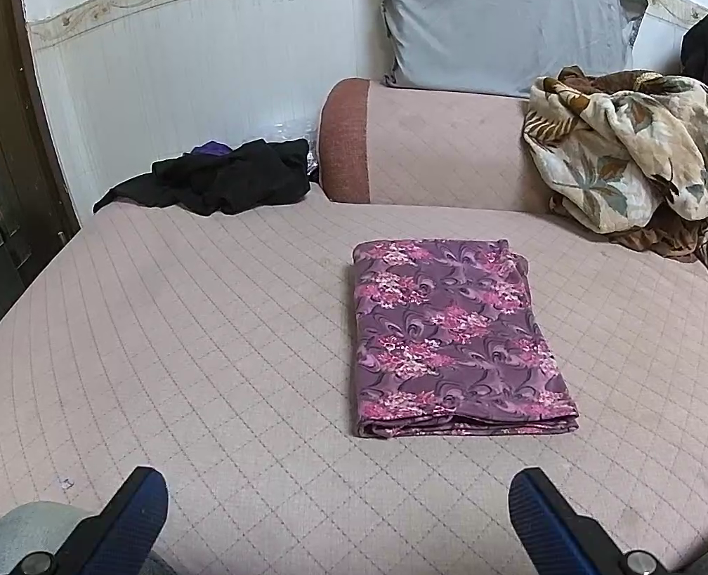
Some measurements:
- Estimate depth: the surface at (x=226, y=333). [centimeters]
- 52.8 cm
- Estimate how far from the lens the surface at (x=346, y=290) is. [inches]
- 23.6 in
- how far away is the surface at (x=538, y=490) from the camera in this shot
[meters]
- 0.094 m
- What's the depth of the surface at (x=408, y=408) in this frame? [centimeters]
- 38.5 cm
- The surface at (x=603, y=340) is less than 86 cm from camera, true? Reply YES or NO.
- YES
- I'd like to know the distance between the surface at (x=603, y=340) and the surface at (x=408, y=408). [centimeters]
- 31.4 cm
